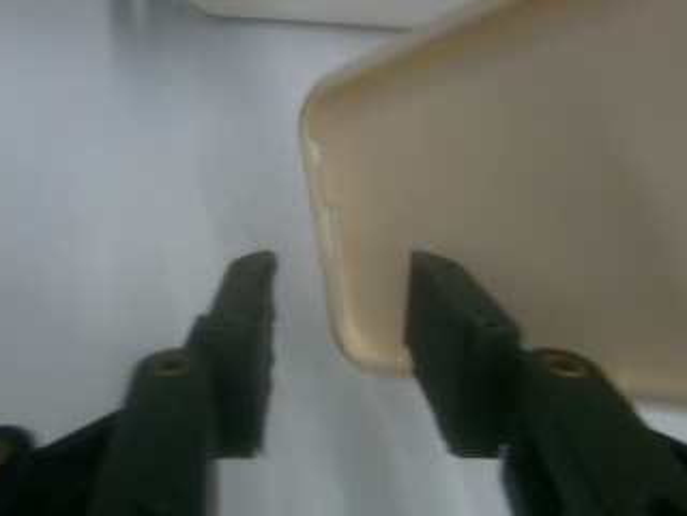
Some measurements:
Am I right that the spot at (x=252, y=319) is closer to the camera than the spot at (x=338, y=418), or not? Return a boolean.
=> true
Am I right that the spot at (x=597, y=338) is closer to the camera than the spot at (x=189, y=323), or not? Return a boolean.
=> true
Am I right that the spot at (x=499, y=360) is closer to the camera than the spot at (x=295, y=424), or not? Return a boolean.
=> true
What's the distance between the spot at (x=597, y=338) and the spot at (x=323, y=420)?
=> 9.6 cm
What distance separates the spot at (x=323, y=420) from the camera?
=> 16.1 cm
